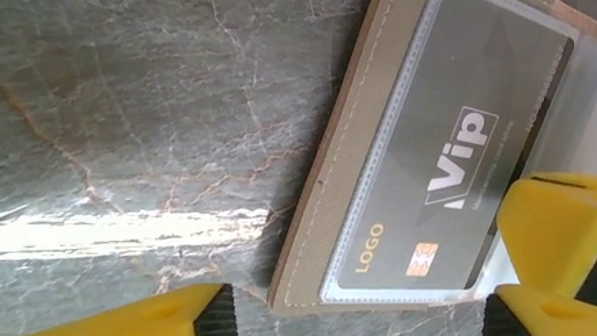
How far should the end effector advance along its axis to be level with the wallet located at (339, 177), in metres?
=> 0.048 metres
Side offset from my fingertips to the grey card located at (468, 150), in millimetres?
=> right: 31 millimetres
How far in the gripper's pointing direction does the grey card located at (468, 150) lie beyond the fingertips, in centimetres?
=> 6.3 centimetres
